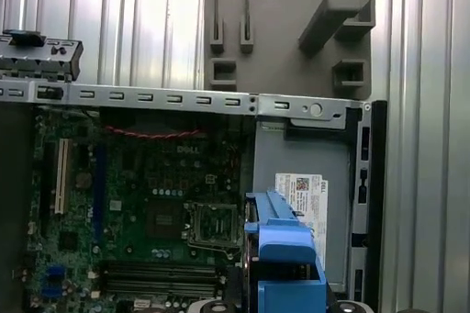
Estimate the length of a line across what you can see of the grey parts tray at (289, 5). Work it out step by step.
Actual span ≈ 19.9 cm
Edges: (205, 10), (374, 10)
Span in the image = 374 - 205 = 169 px
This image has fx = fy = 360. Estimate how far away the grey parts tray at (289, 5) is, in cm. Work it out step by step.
Distance = focal length × actual span / span in the image = 360 × 19.9 / 169 = 42.4 cm
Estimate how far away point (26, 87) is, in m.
0.27
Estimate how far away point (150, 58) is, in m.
0.45
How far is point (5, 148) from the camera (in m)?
0.38
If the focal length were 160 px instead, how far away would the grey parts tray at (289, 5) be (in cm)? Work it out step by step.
Distance = focal length × actual span / span in the image = 160 × 19.9 / 169 = 18.8 cm
